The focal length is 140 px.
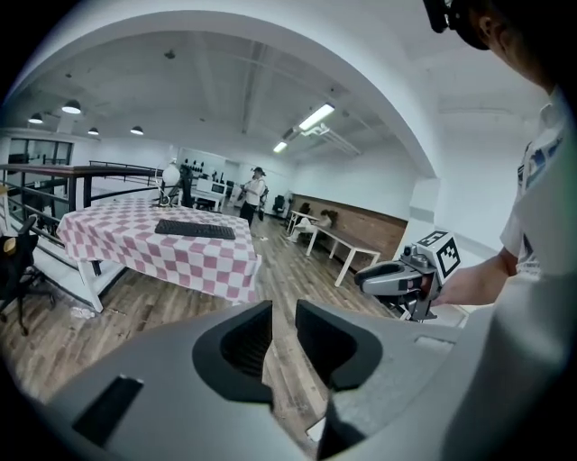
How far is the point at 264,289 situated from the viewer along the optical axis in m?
1.65

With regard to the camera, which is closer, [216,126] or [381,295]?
[381,295]

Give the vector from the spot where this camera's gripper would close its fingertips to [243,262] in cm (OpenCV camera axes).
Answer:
(-23.9, 10.2, 54.8)

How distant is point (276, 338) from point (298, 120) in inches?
193.78

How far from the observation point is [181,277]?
62.5 cm

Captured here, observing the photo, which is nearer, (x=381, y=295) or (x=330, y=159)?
(x=381, y=295)

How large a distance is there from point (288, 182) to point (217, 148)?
376.2cm

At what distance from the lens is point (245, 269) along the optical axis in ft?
2.22

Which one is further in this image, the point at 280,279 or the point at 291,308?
the point at 280,279

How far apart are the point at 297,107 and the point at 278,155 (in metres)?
3.18

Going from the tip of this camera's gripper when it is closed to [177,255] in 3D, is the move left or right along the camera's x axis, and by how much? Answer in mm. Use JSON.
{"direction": "left", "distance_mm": 550}

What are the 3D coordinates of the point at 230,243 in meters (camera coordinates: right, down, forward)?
(-0.342, 0.069, 0.747)

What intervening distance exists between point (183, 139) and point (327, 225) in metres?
7.33

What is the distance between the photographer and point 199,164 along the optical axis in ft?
19.61

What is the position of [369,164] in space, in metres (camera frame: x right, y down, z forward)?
(1.938, -1.652, 2.880)

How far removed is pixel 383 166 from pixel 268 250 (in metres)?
3.16

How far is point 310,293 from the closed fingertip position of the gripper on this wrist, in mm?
1934

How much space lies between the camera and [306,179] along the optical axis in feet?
18.05

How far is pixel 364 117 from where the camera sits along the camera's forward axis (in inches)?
86.44

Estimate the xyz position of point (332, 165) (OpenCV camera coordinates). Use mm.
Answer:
(1401, -2208, 4171)

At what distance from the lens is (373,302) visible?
76.94 inches

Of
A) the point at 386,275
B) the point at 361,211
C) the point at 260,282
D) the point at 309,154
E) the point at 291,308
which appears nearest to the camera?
the point at 386,275

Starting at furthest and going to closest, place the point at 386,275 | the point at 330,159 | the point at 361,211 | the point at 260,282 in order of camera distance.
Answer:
the point at 330,159
the point at 361,211
the point at 260,282
the point at 386,275

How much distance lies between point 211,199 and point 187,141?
17.881 ft

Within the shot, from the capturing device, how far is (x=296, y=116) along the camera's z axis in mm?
3289

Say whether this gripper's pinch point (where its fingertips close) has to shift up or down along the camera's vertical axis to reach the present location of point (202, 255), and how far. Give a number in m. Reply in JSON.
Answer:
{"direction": "down", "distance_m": 0.059}

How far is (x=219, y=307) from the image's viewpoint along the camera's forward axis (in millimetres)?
1140
